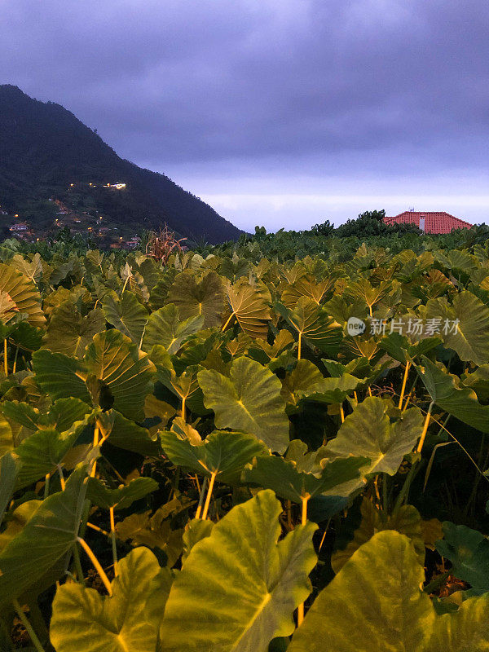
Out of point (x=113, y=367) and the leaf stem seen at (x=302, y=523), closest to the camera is the leaf stem seen at (x=302, y=523).
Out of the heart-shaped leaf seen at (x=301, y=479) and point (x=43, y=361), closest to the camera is the heart-shaped leaf seen at (x=301, y=479).
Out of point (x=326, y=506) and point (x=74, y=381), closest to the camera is point (x=326, y=506).
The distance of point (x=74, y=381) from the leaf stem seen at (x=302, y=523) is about 1.0m.
